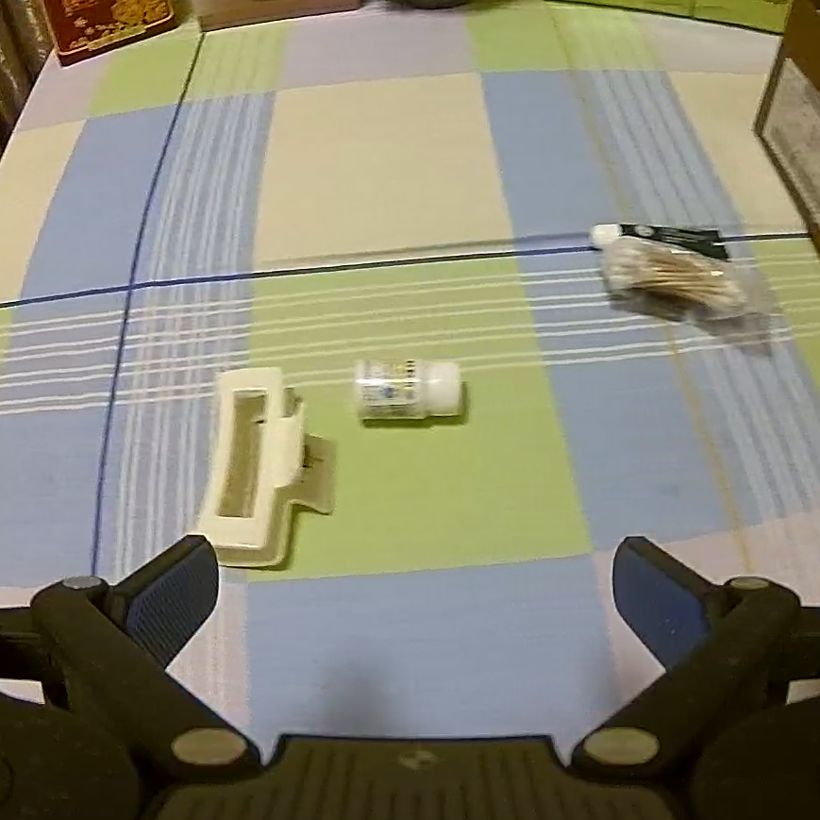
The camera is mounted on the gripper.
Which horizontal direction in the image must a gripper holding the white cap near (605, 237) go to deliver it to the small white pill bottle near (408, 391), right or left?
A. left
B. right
A. left
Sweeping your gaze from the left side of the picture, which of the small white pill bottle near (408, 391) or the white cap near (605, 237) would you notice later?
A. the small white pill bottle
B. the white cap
B. the white cap
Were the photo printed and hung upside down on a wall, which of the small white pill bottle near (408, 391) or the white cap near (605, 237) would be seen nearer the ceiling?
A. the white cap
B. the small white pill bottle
B. the small white pill bottle
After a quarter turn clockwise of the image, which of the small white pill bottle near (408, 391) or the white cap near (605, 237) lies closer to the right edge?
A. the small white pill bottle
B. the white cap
B. the white cap
